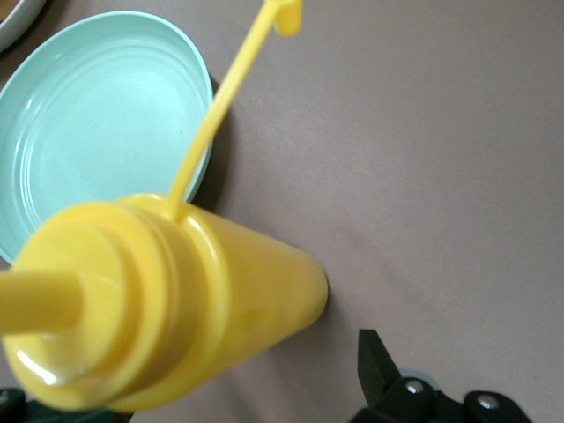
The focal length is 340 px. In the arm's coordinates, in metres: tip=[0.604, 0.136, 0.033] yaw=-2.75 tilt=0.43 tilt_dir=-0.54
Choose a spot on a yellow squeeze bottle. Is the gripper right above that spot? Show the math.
Yellow squeeze bottle: at (142, 294)
Spot straight below the gripper: (281, 329)
Error right in the picture ≈ 0.016 m (measured in the arm's xy plane; from this camera angle, the point appears left of the landing spot)
Error up in the picture ≈ 0.021 m
Picture right, in the arm's axes = (cos(yaw), sin(yaw)) = (cos(-2.75), sin(-2.75)) = (-0.924, -0.382)
Picture up, in the arm's axes = (-sin(yaw), cos(yaw)) = (0.382, -0.924)
Move = error right * picture right + error up * picture up = 0.016 * (-0.924, -0.382) + 0.021 * (0.382, -0.924) = (-0.007, -0.026) m
New position = tip + move = (0.604, 0.136) + (-0.007, -0.026) = (0.597, 0.110) m
Distance to move = sqrt((-0.007)^2 + (-0.026)^2) = 0.027 m
Lined up (within 0.02 m)? 0.027 >= 0.02, so no
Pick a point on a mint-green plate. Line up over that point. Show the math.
Mint-green plate: at (104, 107)
Spot straight below the gripper: (281, 329)
Error right in the picture ≈ -0.141 m
Error up in the picture ≈ 0.163 m
Picture right, in the arm's axes = (cos(yaw), sin(yaw)) = (cos(-2.75), sin(-2.75)) = (-0.924, -0.382)
Picture up, in the arm's axes = (-sin(yaw), cos(yaw)) = (0.382, -0.924)
Move = error right * picture right + error up * picture up = -0.141 * (-0.924, -0.382) + 0.163 * (0.382, -0.924) = (0.193, -0.097) m
New position = tip + move = (0.604, 0.136) + (0.193, -0.097) = (0.797, 0.039) m
Distance to move = sqrt(0.193^2 + (-0.097)^2) = 0.216 m
Lined up before moving (within 0.02 m)? 0.216 >= 0.02, so no
